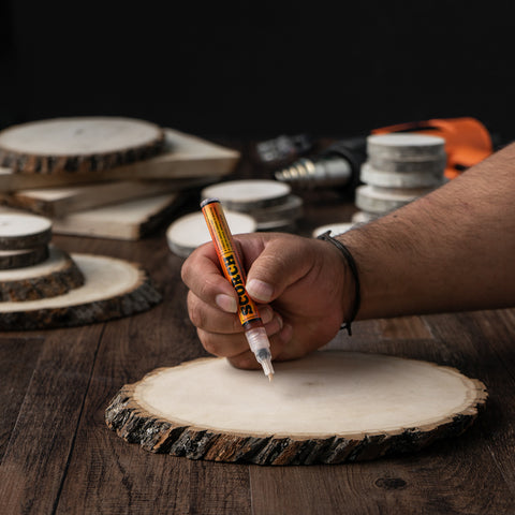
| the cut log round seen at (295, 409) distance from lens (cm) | 81.3 |
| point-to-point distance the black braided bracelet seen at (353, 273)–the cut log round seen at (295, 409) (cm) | 14.2 |
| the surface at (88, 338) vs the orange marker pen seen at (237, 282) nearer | orange marker pen seen at (237, 282) |
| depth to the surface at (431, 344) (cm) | 97.2 |
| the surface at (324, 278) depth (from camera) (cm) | 88.9 |
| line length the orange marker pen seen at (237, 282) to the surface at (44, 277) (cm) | 25.1 |
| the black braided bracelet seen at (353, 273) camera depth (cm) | 91.6 |
